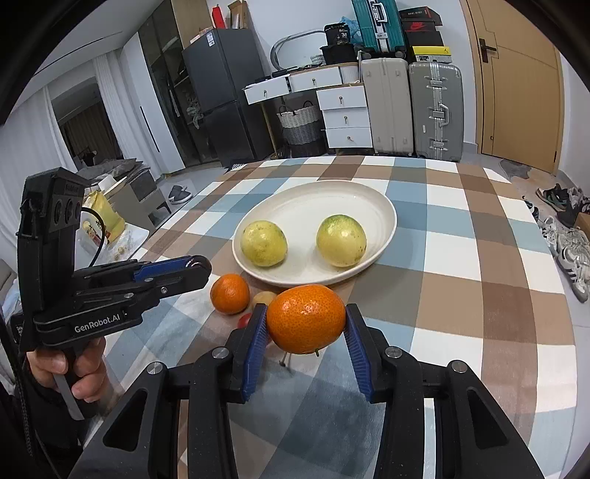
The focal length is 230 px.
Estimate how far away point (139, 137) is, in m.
2.150
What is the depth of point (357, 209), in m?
0.261
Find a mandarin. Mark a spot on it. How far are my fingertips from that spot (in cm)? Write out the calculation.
Where the fingertips would meet: at (308, 317), depth ≈ 12.9 cm
Mandarin: at (306, 319), depth ≈ 9.7 cm
Ahead = object depth - fingertip depth = 9.7 - 12.9 = -3.2 cm
Right of the fingertips ≈ -0.1 cm
Down from the fingertips ≈ -0.8 cm
Total distance = sqrt(ahead^2 + right^2 + down^2) = sqrt((-3.2)^2 + (-0.1)^2 + (-0.8)^2) = 3.3 cm
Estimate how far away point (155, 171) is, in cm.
256.5
